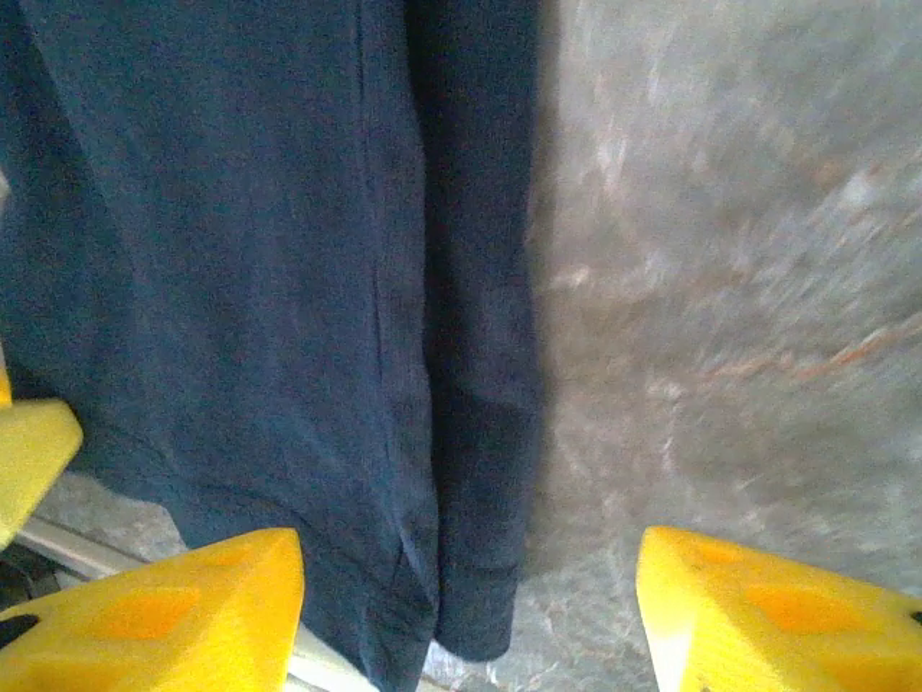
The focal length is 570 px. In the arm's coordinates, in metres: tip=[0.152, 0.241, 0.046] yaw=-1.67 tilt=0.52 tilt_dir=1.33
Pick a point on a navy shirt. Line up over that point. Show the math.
Navy shirt: pixel (264, 277)
Where the gripper would land: (540, 462)
Error right in the image ≈ -0.069 m
Error up in the image ≈ 0.031 m
Image right, in the arm's axes = (cos(yaw), sin(yaw)) = (cos(-1.67), sin(-1.67)) = (-0.099, -0.995)
Image up, in the arm's axes = (-sin(yaw), cos(yaw)) = (0.995, -0.099)
Move = error right * image right + error up * image up = -0.069 * (-0.099, -0.995) + 0.031 * (0.995, -0.099) = (0.038, 0.066) m
Goal = tip + move = (0.152, 0.241) + (0.038, 0.066) = (0.190, 0.307) m
Distance to move = sqrt(0.038^2 + 0.066^2) = 0.076 m
Lined up before the move (within 0.02 m)? 0.076 >= 0.02, so no
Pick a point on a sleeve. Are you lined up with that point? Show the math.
Sleeve: pixel (471, 49)
Where the gripper would land: (540, 462)
Error right in the image ≈ -0.016 m
Error up in the image ≈ 0.077 m
Image right, in the arm's axes = (cos(yaw), sin(yaw)) = (cos(-1.67), sin(-1.67)) = (-0.099, -0.995)
Image up, in the arm's axes = (-sin(yaw), cos(yaw)) = (0.995, -0.099)
Move = error right * image right + error up * image up = -0.016 * (-0.099, -0.995) + 0.077 * (0.995, -0.099) = (0.078, 0.008) m
Goal = tip + move = (0.152, 0.241) + (0.078, 0.008) = (0.230, 0.249) m
Distance to move = sqrt(0.078^2 + 0.008^2) = 0.078 m
Lined up (within 0.02 m)? 0.078 >= 0.02, so no
